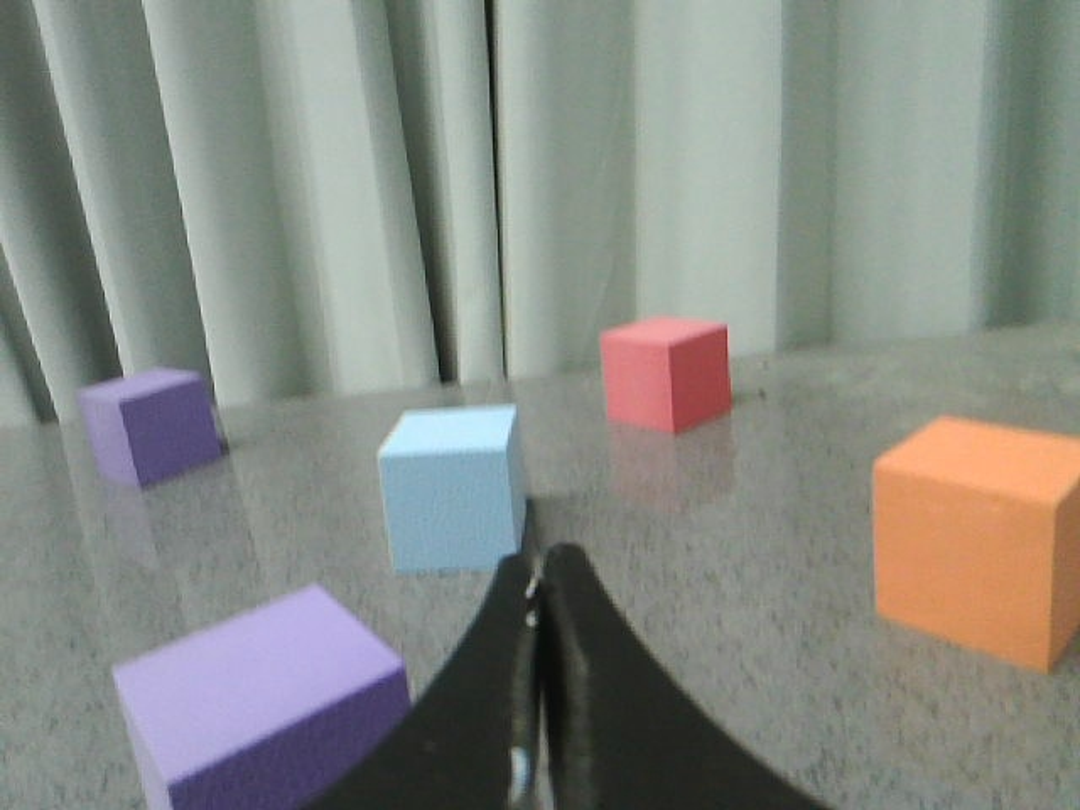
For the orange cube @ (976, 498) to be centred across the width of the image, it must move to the left.
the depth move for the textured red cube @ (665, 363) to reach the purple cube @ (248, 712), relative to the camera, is closer
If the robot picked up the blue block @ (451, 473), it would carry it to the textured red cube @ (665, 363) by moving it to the right in the frame.
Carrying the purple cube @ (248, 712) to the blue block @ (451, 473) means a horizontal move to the right in the frame.
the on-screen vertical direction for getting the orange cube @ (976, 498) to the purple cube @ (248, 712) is down
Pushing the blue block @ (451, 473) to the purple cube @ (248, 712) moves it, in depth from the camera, closer
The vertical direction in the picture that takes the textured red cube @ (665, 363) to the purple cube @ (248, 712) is down.
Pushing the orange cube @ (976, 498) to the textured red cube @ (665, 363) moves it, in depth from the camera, farther
